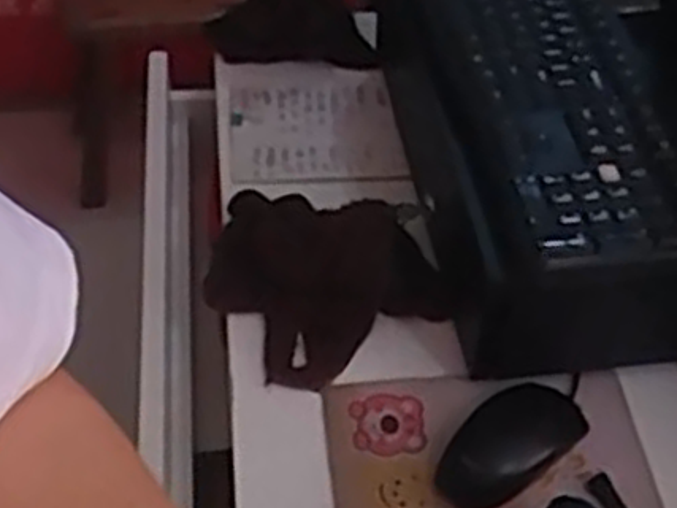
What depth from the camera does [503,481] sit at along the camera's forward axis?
677 mm

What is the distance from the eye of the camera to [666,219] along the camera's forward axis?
0.673m

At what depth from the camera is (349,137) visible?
93.9 cm

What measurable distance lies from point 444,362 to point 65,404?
0.440 meters

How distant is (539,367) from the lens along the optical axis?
0.727 metres

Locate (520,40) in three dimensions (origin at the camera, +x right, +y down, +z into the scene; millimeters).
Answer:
(138, -158, 818)

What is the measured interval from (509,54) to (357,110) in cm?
20.5

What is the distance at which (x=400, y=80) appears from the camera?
0.960 m

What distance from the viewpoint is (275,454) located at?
28.15 inches

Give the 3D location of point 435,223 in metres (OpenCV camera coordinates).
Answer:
(0.074, -0.022, 0.815)

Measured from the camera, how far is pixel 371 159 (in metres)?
0.910

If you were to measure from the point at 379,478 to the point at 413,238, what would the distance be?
21.3 cm

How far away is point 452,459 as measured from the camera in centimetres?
67.5

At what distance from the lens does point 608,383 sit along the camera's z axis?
740mm

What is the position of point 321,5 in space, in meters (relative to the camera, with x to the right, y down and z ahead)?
(-0.012, -0.220, 1.002)

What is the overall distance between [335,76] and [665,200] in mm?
392

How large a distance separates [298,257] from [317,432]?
0.142m
